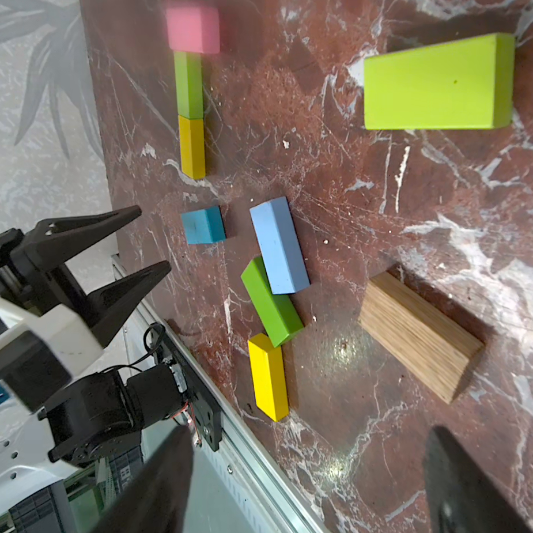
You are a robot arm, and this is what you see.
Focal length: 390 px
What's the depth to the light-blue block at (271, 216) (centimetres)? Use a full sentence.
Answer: The camera's distance to the light-blue block at (271, 216) comes out to 26.2 centimetres.
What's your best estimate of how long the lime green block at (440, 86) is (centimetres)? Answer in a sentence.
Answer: At full length, the lime green block at (440, 86) measures close to 6.1 centimetres.
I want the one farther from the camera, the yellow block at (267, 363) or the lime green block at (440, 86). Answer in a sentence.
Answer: Depth comparison of the yellow block at (267, 363) and the lime green block at (440, 86): the farther is the yellow block.
